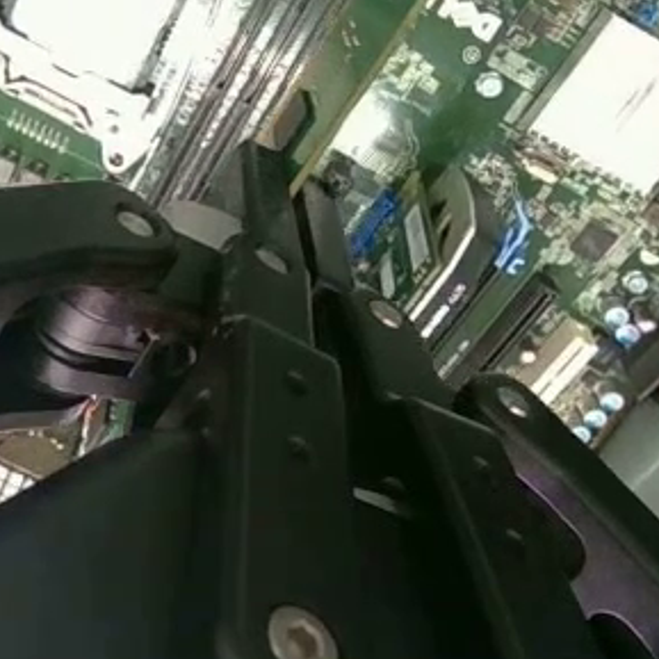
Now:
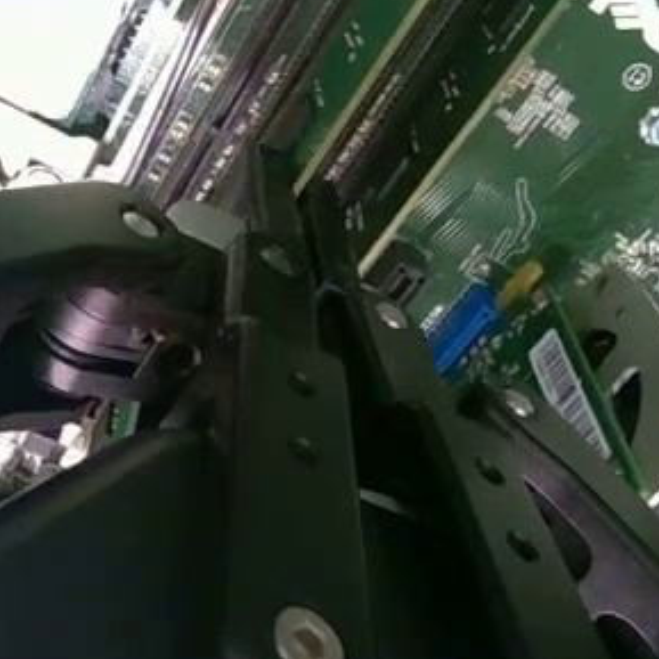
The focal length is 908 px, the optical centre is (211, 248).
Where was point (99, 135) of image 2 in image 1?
[149, 94]
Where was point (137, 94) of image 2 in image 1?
[171, 69]
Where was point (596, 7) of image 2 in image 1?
[442, 14]
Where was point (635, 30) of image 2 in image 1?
[466, 27]
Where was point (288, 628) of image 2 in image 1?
on the gripper
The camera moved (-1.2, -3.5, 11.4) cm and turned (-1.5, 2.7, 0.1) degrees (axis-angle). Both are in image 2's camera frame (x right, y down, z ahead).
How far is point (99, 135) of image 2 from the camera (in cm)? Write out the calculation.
Same point in image 1: (149, 94)
Lens distortion: small
With the camera's turn undone = (149, 94) rotated by (1.5, -2.7, -0.1) degrees = (105, 69)
Disparity in y = 69 - 135 = -66 px
Pixels from centre = 69 - 248 = -179 px
Depth = (focal length * move down - pixels from centre * move ahead) / disparity = (908 * (-3.5) - (-179) * 11.4) / (-66) = (-3178 - (-2040.6)) / (-66) = -1137.4 / (-66) = 17.2 cm
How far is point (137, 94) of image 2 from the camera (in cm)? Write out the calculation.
Same point in image 1: (171, 69)
Lens distortion: small
With the camera's turn undone = (171, 69) rotated by (1.5, -2.7, -0.1) degrees = (127, 44)
Disparity in y = 44 - 94 = -50 px
Pixels from centre = 44 - 248 = -204 px
Depth = (focal length * move down - pixels from centre * move ahead) / disparity = (908 * (-3.5) - (-204) * 11.4) / (-50) = (-3178 - (-2325.6)) / (-50) = -852.4 / (-50) = 17.0 cm
